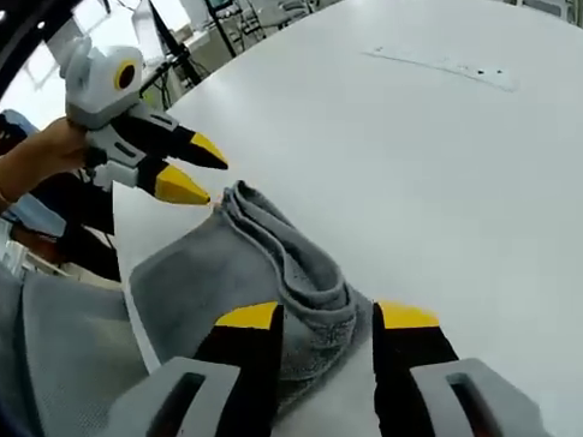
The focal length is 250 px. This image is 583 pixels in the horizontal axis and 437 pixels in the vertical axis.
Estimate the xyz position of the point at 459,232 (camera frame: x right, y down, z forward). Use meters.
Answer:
(0.137, 0.015, 0.176)

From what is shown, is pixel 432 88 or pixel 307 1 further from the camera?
pixel 307 1

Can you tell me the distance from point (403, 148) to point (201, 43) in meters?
2.208

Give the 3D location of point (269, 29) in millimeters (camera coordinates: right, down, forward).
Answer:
(-354, -2409, 2609)

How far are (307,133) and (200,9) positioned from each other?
15.433 feet

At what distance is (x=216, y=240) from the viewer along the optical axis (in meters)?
0.228

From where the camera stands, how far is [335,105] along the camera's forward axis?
1.069 feet

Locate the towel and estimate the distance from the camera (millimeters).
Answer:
(239, 259), 206 millimeters

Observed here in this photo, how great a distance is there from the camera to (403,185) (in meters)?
0.221

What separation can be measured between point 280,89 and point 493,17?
0.583 meters

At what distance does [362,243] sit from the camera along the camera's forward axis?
21.1 centimetres

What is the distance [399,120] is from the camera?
26.4cm

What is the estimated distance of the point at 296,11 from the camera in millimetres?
2351

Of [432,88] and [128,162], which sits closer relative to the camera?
[128,162]

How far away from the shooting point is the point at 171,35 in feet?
2.206

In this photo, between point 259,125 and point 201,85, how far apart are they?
41.4 centimetres

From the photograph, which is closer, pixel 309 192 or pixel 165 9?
pixel 309 192

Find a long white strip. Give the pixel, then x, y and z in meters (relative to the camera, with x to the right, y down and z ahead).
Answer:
[440, 65], at (0.227, -0.234, 0.290)

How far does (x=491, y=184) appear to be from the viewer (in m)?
0.179
